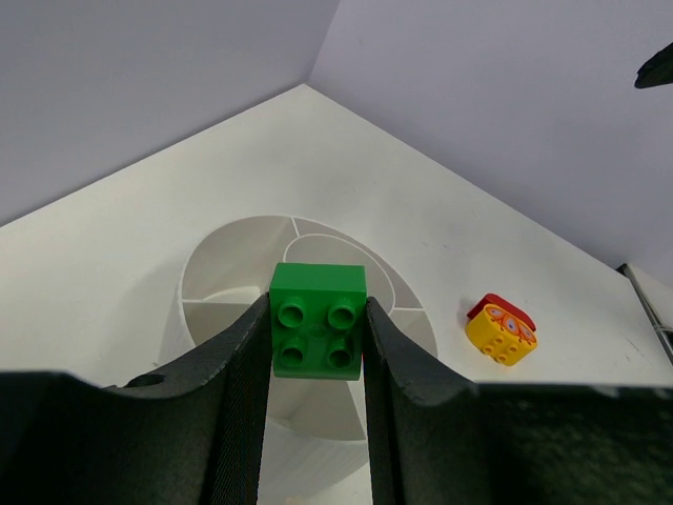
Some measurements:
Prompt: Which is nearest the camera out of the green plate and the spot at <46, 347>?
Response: This photo doesn't show any green plate.

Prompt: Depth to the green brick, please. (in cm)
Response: Roughly 13.5 centimetres

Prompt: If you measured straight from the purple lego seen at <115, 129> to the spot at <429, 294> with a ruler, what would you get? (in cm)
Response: I don't see a purple lego.

